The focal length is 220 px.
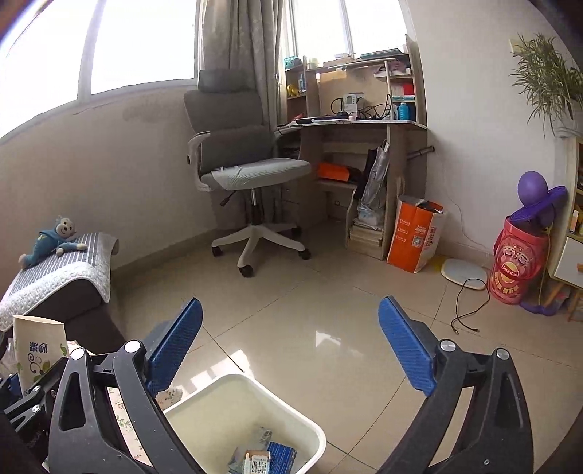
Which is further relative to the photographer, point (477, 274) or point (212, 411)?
point (477, 274)

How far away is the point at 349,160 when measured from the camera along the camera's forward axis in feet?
4.60

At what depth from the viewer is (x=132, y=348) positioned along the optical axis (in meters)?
0.06

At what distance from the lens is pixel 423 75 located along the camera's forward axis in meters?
0.80

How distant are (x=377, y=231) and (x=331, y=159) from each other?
0.67 meters

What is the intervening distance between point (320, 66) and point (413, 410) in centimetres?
184.5

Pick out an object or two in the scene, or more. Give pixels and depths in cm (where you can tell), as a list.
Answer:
- cup [36,350]
- bin [204,397]: 29.5 cm

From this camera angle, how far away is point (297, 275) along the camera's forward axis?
1068 millimetres

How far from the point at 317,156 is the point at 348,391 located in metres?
1.34

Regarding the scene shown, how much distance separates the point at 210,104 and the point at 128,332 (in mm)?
1229

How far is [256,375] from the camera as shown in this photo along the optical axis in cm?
58.7

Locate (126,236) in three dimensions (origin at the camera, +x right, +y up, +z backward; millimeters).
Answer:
(-946, 13, -1040)

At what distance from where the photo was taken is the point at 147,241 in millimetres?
1144

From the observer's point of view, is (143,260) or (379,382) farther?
(143,260)

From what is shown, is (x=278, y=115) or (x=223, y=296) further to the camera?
(x=278, y=115)

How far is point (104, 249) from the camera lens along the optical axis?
733 mm

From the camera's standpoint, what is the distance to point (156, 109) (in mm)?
951

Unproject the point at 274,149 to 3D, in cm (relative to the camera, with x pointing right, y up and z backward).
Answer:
(-11.0, 55.5, -132.6)
